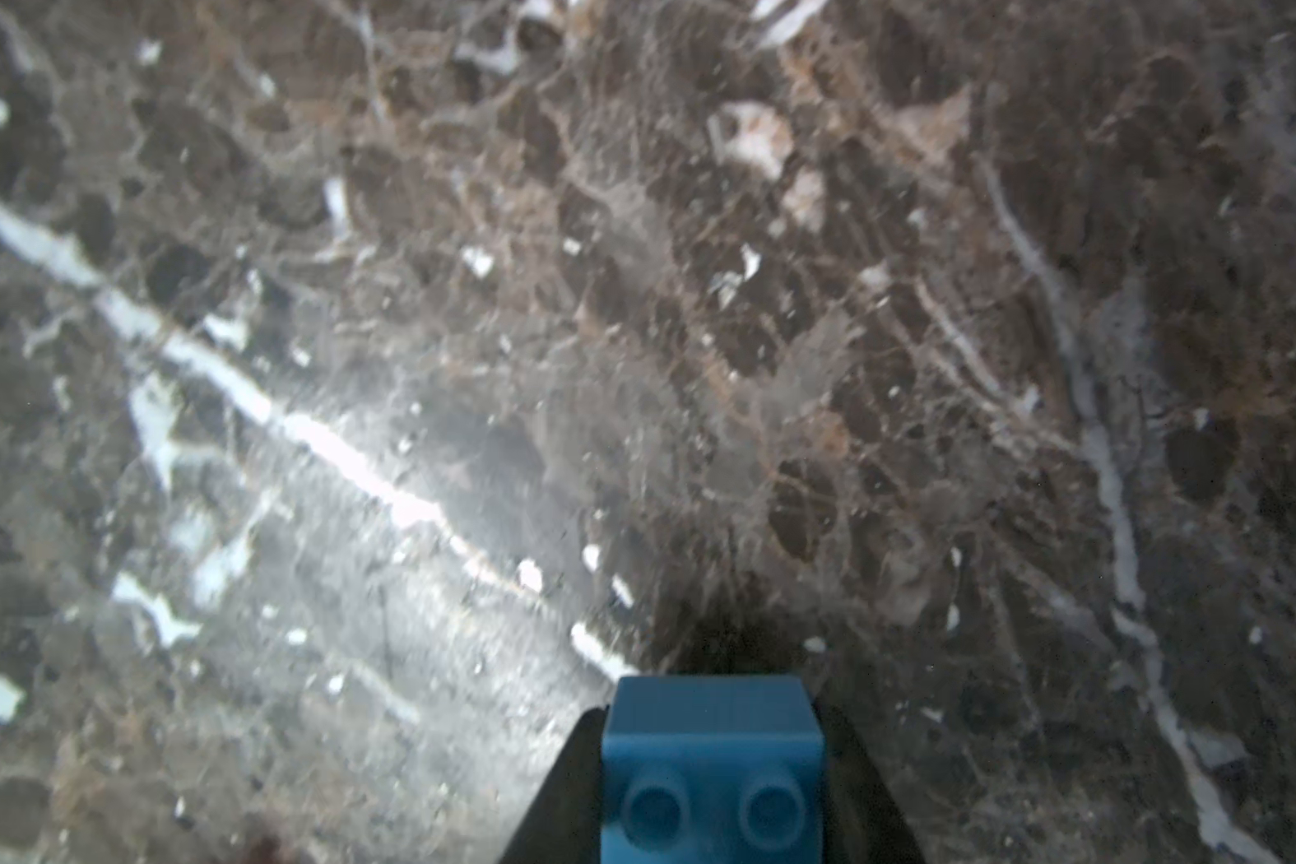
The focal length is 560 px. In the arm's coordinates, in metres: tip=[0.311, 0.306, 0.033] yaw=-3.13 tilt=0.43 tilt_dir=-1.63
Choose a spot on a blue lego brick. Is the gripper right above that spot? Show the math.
Blue lego brick: at (710, 785)
Going straight down, the gripper lands at: (706, 737)
Error right in the picture: about 0.000 m
Error up in the picture: about 0.004 m
Picture right, in the arm's axes = (cos(yaw), sin(yaw)) = (cos(-3.13), sin(-3.13)) = (-1.000, -0.012)
Picture up, in the arm's axes = (-sin(yaw), cos(yaw)) = (0.012, -1.000)
Move = error right * picture right + error up * picture up = 0.000 * (-1.000, -0.012) + 0.004 * (0.012, -1.000) = (0.000, -0.004) m
Target = tip + move = (0.311, 0.306) + (0.000, -0.004) = (0.311, 0.302) m
Distance to move = sqrt(0.000^2 + (-0.004)^2) = 0.004 m
Lined up (within 0.02 m)? 0.004 < 0.02, so yes
